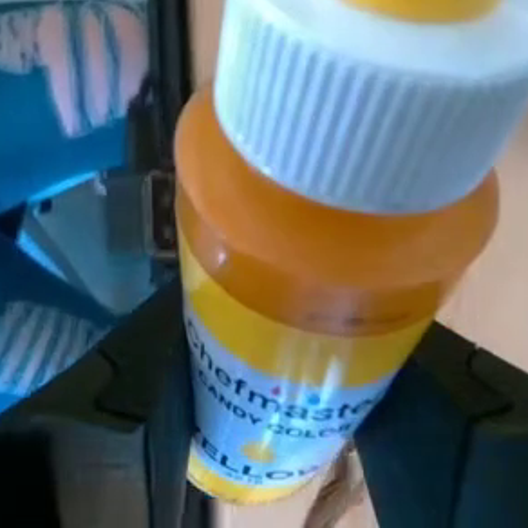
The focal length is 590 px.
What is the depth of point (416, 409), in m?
0.070
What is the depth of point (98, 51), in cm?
64.4
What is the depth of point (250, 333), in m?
0.059
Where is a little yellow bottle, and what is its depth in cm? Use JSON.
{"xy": [393, 31], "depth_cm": 4.2}
